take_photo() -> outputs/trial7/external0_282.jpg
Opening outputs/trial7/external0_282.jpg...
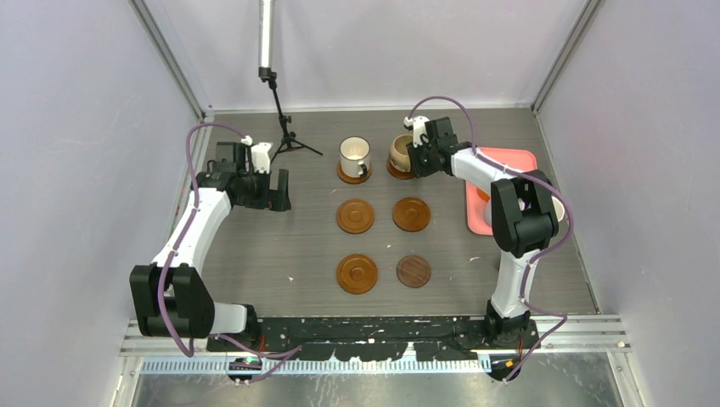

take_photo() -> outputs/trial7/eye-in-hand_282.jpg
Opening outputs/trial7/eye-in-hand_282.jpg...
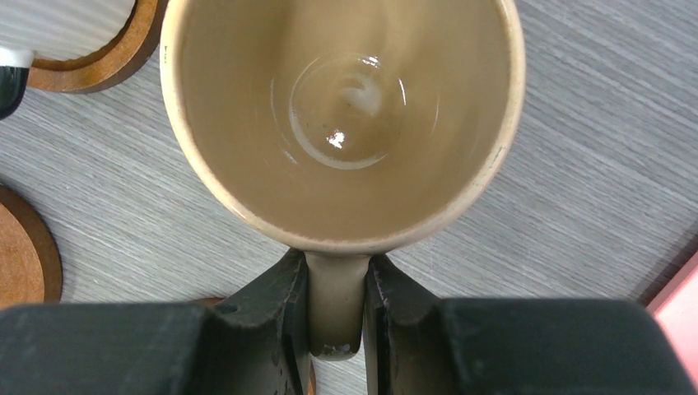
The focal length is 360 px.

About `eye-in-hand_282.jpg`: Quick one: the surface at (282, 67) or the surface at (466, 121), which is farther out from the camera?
The surface at (282, 67)
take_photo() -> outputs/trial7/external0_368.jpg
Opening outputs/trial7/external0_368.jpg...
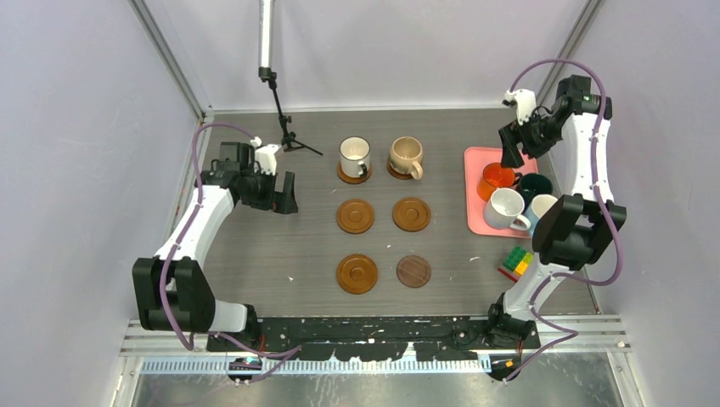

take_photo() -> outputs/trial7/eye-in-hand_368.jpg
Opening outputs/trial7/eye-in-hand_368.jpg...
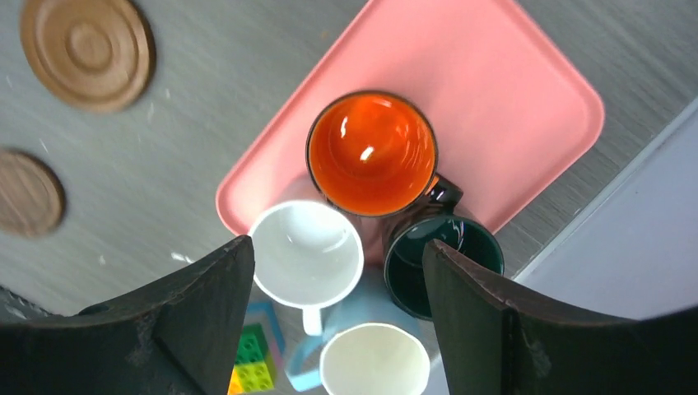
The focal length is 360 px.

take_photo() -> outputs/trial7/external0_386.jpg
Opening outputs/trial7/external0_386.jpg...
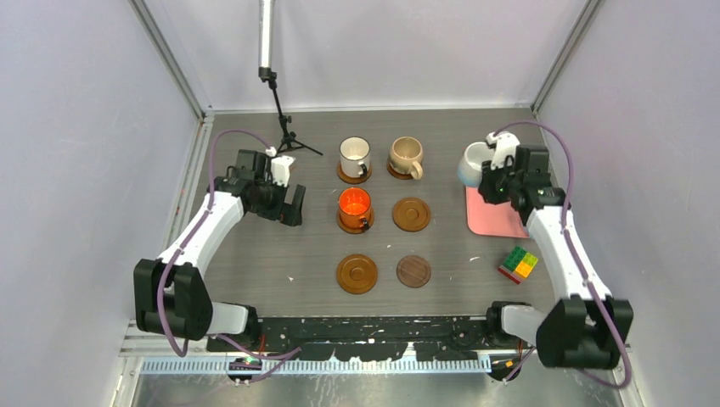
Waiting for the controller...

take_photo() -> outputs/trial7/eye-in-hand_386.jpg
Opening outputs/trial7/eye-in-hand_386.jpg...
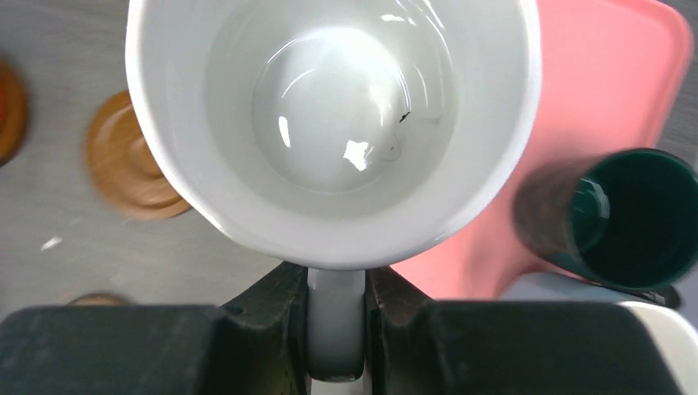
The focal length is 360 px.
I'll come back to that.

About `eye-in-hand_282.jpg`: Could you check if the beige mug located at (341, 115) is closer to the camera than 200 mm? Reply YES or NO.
YES
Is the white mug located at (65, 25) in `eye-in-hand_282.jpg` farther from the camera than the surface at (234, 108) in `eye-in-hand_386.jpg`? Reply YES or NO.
YES
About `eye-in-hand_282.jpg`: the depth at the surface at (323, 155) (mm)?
152 mm
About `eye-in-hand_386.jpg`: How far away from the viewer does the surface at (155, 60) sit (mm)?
78 mm
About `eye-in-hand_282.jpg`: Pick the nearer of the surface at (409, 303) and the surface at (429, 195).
The surface at (409, 303)
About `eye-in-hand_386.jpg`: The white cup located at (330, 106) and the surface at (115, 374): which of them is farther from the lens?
The white cup located at (330, 106)
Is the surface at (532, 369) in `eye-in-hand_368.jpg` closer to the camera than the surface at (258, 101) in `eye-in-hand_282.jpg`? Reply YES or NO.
YES
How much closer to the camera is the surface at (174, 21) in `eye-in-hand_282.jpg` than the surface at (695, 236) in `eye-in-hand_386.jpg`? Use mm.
135 mm
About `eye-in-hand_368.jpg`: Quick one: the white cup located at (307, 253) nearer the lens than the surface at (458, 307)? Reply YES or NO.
NO
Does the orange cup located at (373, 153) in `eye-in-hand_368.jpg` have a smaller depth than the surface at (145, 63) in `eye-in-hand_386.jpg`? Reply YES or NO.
NO
